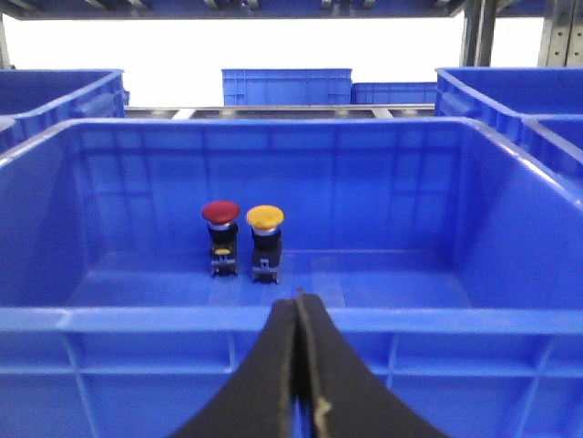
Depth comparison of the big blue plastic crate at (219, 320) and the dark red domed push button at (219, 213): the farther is the dark red domed push button.
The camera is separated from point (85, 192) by 46.2cm.
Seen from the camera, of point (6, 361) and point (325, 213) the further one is point (325, 213).
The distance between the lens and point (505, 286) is 35.8cm.
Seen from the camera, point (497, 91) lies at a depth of 70.8cm.
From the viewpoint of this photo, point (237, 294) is 43.8cm away.
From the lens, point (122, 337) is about 18.9cm away.
